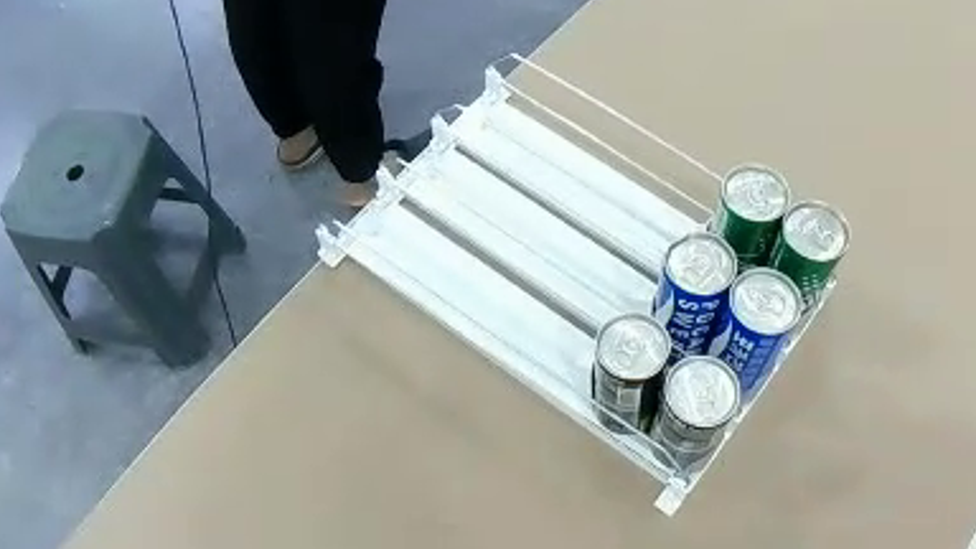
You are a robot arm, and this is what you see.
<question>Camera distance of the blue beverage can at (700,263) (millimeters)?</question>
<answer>634 mm</answer>
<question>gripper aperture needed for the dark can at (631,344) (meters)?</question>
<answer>0.045 m</answer>
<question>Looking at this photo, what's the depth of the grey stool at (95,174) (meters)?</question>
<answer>1.359 m</answer>
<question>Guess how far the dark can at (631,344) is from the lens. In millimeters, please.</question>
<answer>625 mm</answer>
